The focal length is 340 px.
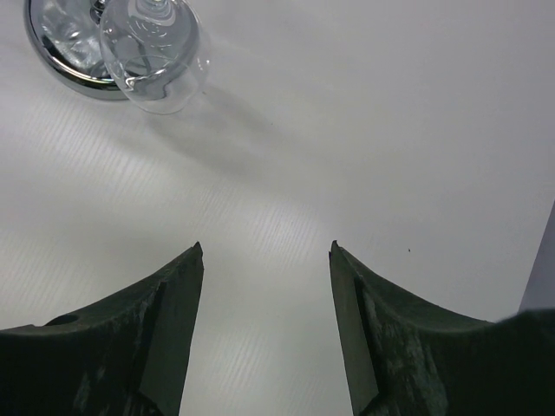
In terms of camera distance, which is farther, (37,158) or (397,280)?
(397,280)

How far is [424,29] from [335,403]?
0.438 m

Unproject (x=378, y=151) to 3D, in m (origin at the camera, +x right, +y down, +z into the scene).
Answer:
(0.110, -0.066, 0.381)

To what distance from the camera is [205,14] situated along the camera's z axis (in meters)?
0.354

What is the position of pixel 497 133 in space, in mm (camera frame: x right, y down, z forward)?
(268, -95, 416)

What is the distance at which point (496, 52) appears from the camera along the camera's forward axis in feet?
1.395

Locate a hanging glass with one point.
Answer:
[155,52]

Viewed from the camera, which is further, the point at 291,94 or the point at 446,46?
the point at 446,46

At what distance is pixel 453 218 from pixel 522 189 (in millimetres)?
108

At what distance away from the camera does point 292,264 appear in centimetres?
35.1

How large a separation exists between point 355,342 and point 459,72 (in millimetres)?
423

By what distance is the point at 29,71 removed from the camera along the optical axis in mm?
316

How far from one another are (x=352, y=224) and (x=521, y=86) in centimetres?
29.5

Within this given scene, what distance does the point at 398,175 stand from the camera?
1.258 ft

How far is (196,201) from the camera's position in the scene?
0.337m

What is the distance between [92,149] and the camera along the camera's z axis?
1.054 ft

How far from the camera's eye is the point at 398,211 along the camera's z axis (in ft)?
1.245

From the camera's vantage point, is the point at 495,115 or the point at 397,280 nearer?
the point at 397,280
